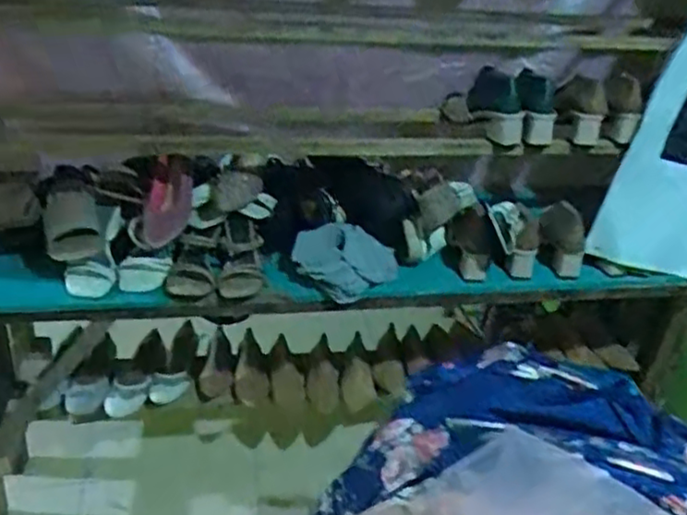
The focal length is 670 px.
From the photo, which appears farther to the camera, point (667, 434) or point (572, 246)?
point (572, 246)

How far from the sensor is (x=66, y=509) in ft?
5.02

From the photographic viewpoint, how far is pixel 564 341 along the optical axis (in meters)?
1.91

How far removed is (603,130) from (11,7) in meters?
1.03

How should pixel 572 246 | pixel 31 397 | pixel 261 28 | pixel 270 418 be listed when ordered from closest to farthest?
pixel 261 28 < pixel 572 246 < pixel 31 397 < pixel 270 418

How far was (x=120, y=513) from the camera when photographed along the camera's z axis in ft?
5.03

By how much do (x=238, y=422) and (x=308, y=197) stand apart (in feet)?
2.57

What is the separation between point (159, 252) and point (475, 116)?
0.67 meters

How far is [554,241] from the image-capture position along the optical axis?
1309 millimetres

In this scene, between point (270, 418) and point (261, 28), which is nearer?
point (261, 28)

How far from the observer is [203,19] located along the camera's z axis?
3.695ft

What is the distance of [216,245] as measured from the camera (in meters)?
1.26

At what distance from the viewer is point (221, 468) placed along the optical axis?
5.746 feet

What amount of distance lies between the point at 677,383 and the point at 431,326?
583mm

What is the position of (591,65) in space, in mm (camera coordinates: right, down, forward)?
(541, -418, 1471)

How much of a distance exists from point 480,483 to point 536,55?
934mm

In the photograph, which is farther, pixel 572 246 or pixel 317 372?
pixel 317 372

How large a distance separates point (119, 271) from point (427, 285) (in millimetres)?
570

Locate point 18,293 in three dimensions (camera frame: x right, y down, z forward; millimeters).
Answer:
(-584, 65, 1209)

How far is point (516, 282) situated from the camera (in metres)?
1.33

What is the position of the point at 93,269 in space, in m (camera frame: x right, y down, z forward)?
(-0.432, 0.020, 1.167)

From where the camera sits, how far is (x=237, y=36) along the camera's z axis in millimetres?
1110

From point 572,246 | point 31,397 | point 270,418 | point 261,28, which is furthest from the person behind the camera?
point 270,418
